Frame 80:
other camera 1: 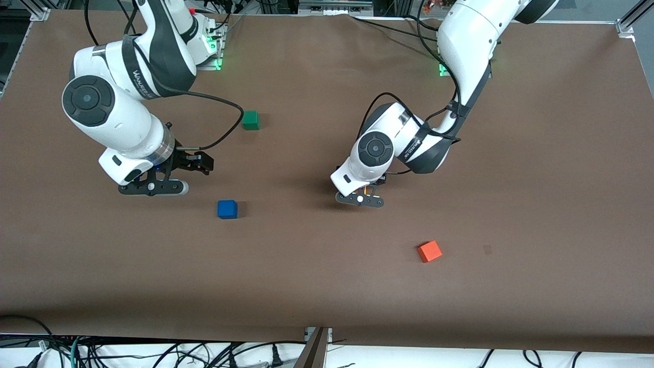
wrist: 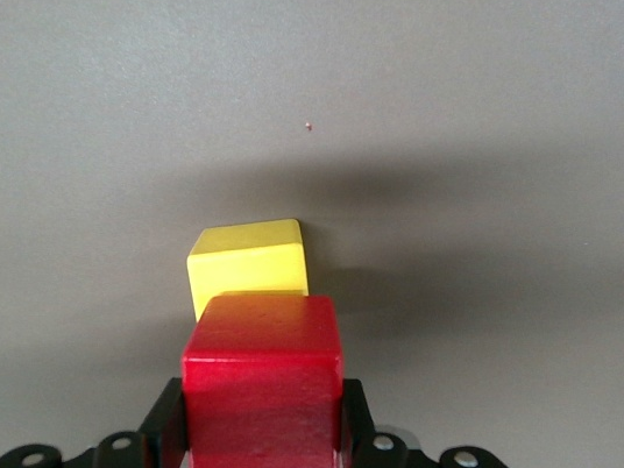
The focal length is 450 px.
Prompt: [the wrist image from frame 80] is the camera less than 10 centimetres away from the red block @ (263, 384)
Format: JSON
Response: {"value": false}

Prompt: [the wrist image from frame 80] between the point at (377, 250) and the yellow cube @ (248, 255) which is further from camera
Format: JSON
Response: {"value": "point at (377, 250)"}

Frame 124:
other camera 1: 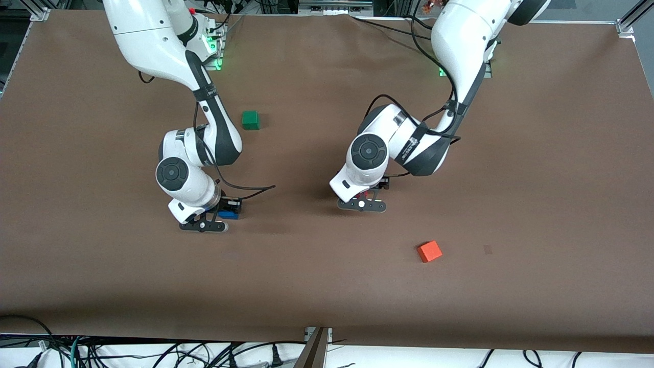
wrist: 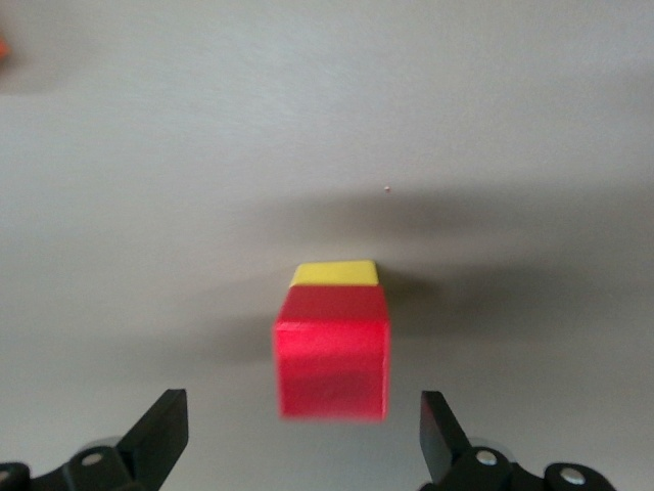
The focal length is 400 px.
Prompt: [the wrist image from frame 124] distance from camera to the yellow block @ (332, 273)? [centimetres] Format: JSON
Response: {"value_cm": 24.1}

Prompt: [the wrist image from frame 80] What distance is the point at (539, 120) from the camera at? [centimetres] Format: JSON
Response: {"value_cm": 23.1}

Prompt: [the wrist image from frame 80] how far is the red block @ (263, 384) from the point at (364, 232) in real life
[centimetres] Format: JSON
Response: {"value_cm": 11.8}

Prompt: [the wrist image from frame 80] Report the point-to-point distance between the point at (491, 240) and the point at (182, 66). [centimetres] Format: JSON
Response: {"value_cm": 18.2}

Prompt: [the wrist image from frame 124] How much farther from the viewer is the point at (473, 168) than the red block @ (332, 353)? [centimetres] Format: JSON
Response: {"value_cm": 7.0}

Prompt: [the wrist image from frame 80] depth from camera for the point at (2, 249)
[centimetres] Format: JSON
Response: {"value_cm": 22.4}

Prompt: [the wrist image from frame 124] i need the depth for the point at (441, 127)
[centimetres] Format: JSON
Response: {"value_cm": 23.6}

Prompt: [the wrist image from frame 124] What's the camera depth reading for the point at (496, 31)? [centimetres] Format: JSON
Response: {"value_cm": 22.2}

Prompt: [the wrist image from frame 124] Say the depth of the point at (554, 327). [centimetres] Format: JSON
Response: {"value_cm": 26.7}

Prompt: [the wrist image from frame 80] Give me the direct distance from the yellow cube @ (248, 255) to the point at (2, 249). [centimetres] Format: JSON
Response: {"value_cm": 13.7}

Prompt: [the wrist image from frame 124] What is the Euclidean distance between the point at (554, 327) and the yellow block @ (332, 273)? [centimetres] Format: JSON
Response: {"value_cm": 15.8}

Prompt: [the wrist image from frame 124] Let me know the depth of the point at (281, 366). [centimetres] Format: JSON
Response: {"value_cm": 17.4}

